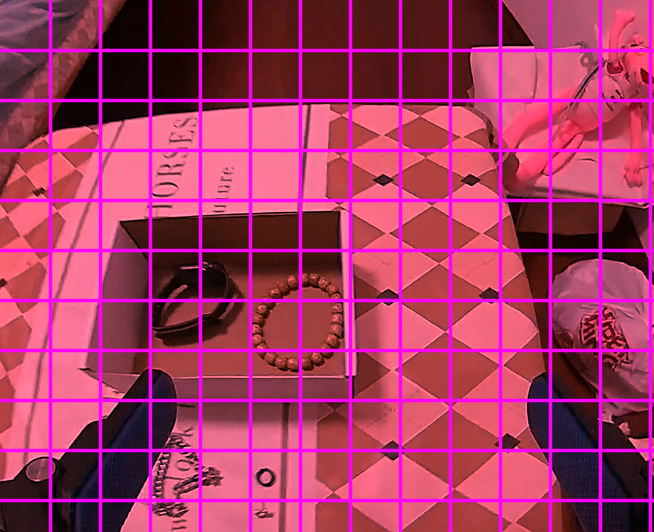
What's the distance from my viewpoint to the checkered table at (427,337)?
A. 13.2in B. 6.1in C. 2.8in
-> A
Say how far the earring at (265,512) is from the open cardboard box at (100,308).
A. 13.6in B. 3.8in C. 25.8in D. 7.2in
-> D
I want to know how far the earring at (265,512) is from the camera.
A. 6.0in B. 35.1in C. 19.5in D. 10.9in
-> D
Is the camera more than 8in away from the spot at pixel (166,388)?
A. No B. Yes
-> A
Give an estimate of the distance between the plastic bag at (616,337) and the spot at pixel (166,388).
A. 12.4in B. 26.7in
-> B
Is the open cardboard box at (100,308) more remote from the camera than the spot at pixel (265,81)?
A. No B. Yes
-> A
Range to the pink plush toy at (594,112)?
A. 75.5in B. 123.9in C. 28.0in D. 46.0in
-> C
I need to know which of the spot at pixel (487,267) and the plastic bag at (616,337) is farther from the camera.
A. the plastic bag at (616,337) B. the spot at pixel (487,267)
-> A
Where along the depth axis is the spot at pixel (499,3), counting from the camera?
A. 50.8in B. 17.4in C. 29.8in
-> A
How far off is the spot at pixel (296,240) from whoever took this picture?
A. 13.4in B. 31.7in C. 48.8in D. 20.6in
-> A
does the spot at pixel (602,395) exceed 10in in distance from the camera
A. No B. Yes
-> B
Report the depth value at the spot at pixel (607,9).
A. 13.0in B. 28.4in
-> B
